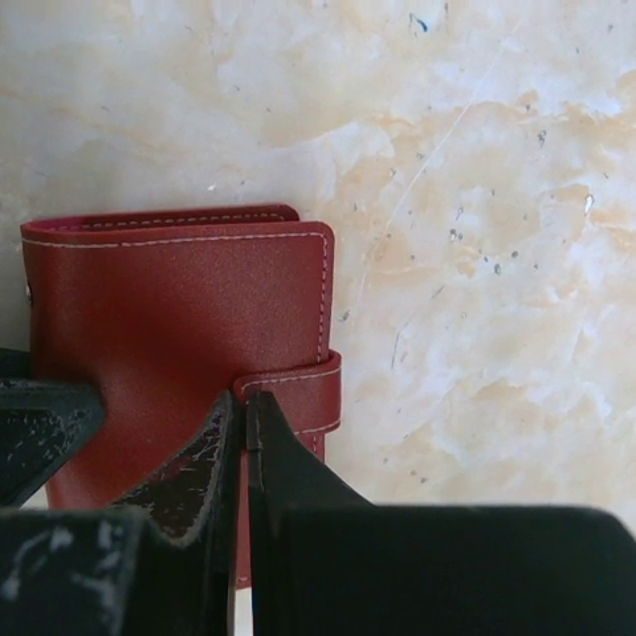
**Question:** how far the red card holder at pixel (182, 294) from gripper fingers
Roughly is fine. Spell it out.
**Answer:** three centimetres

